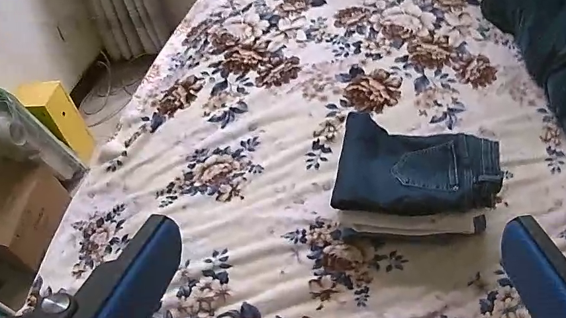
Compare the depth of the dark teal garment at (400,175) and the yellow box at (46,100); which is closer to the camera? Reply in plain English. Of the dark teal garment at (400,175) and the yellow box at (46,100), the shallower in depth is the dark teal garment.
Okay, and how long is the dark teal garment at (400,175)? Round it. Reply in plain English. The longest visible dimension of the dark teal garment at (400,175) is 29 centimeters.
